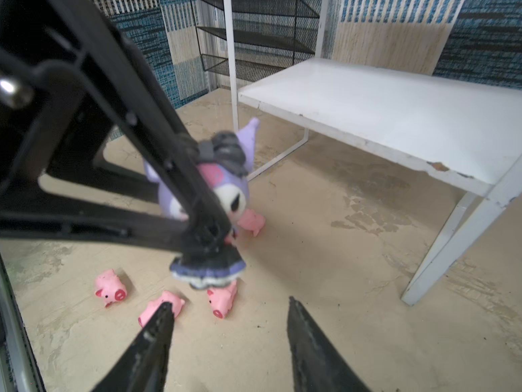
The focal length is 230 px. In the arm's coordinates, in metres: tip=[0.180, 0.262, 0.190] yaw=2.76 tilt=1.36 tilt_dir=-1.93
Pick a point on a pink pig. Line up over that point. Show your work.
Pink pig: pixel (112, 290)
Going straight down, the gripper lands at: (228, 317)
Gap right in the image ~ -0.156 m
Gap up in the image ~ 0.100 m
Image right, in the arm's axes = (cos(yaw), sin(yaw)) = (cos(2.76), sin(2.76)) = (-0.928, 0.372)
Image up, in the arm's axes = (-sin(yaw), cos(yaw)) = (-0.372, -0.928)
Move = gap right * image right + gap up * image up = -0.156 * (-0.928, 0.372) + 0.100 * (-0.372, -0.928) = (0.108, -0.151) m
New position = tip + move = (0.180, 0.262) + (0.108, -0.151) = (0.288, 0.111) m
Length of the move = sqrt(0.108**2 + (-0.151)**2) = 0.186 m
Lined up before moving (within 0.02 m)? 0.186 >= 0.02, so no
